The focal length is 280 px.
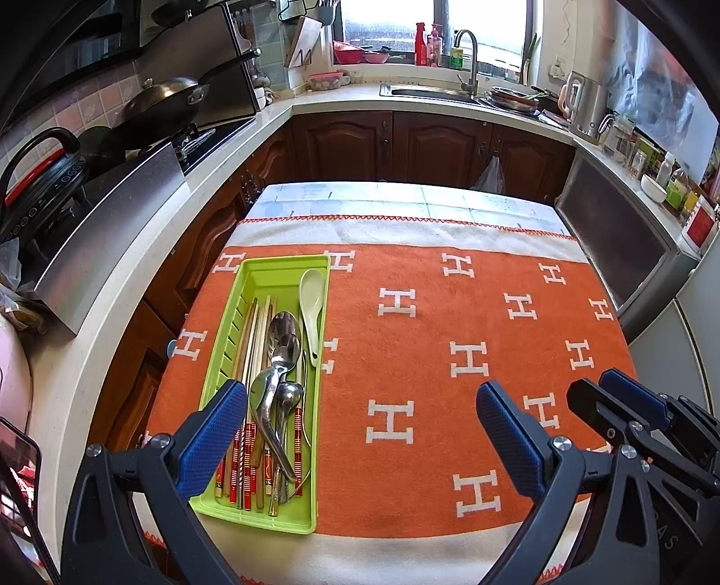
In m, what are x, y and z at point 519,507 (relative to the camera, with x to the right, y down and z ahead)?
(0.160, 0.200, 0.183)

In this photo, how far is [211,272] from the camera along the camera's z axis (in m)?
0.387

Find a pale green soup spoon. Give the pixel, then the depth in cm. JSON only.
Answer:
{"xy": [312, 293], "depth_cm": 33.1}

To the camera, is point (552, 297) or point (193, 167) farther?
point (193, 167)

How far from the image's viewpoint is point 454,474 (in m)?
0.216

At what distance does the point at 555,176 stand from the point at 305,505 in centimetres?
127.7

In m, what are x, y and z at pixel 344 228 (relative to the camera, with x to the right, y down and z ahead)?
(-0.022, -0.124, 0.435)

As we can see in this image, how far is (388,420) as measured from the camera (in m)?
0.255

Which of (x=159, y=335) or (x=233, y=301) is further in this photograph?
(x=159, y=335)

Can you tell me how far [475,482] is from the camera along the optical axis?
208 millimetres

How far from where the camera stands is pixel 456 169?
0.909 m

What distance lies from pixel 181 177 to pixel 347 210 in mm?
328

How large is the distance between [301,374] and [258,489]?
131 mm

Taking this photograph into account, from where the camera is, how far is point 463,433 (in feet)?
0.793

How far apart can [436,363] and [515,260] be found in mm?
234

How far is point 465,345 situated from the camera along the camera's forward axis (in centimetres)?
30.3

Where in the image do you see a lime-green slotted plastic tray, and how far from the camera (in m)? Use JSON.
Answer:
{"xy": [281, 275], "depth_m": 0.352}

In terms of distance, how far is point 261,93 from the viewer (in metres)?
0.703

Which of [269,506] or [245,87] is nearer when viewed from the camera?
[269,506]

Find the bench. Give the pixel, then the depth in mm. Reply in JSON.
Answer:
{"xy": [405, 212], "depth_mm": 470}
